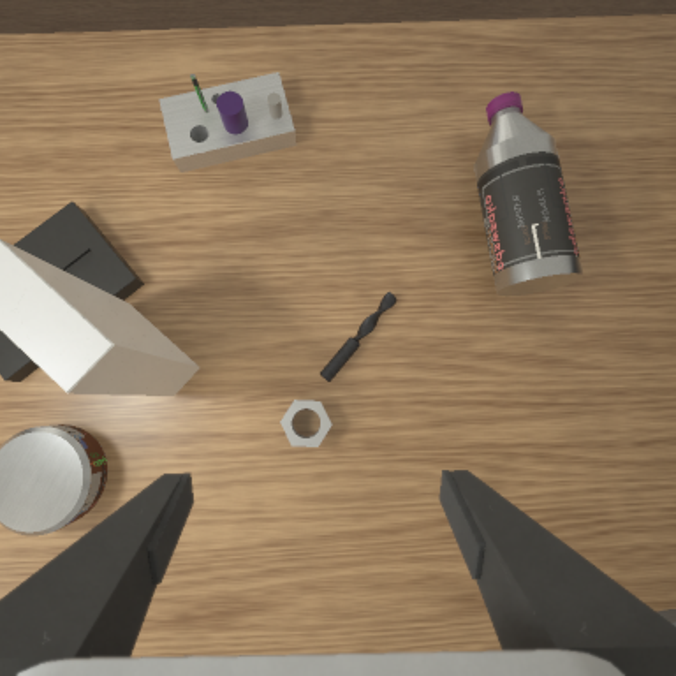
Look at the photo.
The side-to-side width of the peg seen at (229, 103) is 0.024 metres.
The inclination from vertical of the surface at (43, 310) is 90 degrees.
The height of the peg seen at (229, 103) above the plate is 0.026 metres.
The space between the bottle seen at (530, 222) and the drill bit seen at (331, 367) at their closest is 0.086 metres.
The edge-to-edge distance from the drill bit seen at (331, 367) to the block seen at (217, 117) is 0.174 metres.
